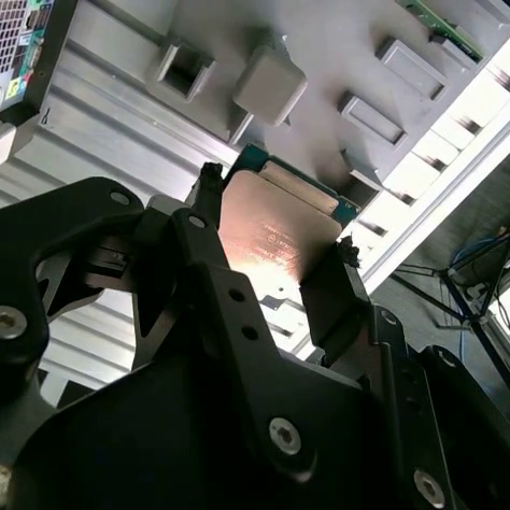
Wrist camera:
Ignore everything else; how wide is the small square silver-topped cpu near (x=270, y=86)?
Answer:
1.2 inches
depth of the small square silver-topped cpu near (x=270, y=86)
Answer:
8.1 inches
